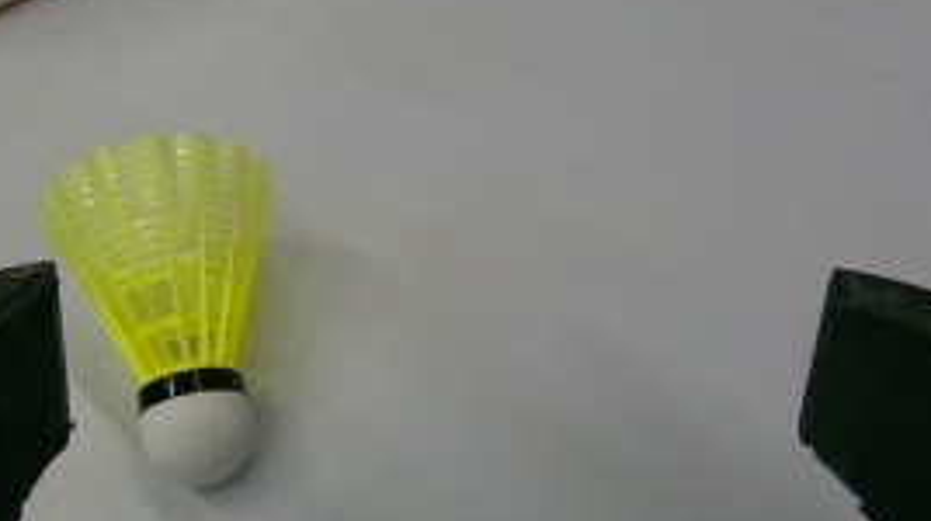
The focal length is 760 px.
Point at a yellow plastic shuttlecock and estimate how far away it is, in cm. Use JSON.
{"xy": [154, 210], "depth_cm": 18.8}
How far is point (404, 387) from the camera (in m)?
0.193
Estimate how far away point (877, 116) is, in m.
0.238
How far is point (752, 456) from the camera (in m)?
0.166
